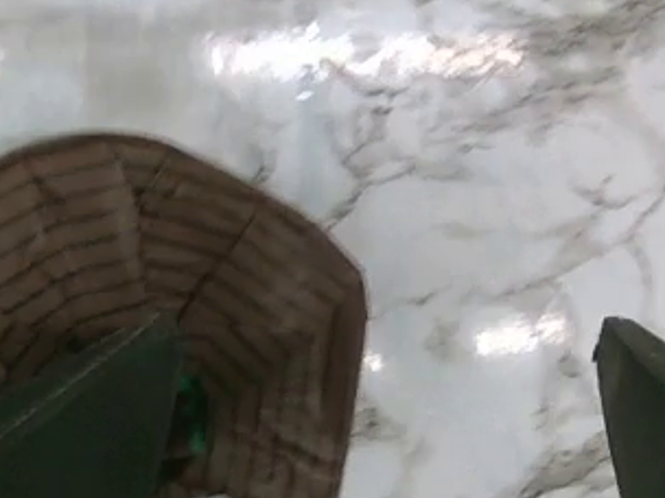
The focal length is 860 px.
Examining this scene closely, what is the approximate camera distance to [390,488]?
32.5cm

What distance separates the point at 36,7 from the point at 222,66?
5.8 centimetres

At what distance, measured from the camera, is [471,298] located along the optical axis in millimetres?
328

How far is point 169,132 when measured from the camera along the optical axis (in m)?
0.285

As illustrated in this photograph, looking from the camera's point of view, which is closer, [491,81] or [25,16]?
[25,16]

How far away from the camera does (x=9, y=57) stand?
268mm

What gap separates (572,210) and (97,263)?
8.60 inches

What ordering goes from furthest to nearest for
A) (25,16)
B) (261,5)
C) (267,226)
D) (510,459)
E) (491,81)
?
(510,459), (491,81), (261,5), (25,16), (267,226)

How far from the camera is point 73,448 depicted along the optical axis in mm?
110

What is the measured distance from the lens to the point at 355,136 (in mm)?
306

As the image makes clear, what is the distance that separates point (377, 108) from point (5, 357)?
0.172 meters

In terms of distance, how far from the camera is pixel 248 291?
0.183 meters

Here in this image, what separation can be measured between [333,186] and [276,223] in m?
0.123

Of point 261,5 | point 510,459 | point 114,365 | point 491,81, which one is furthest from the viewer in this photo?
point 510,459

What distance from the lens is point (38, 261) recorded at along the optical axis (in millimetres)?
172

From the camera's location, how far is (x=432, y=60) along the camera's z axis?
1.025 ft

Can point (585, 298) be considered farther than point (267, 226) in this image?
Yes

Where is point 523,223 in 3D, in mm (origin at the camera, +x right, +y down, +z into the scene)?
(76, -10, 332)

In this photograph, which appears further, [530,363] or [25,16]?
[530,363]

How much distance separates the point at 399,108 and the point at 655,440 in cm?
21.5

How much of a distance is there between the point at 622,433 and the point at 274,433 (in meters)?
0.085

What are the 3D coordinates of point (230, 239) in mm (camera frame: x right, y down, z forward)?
(-21, -2, 181)

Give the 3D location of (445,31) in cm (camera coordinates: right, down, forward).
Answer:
(4.2, -8.0, 31.3)
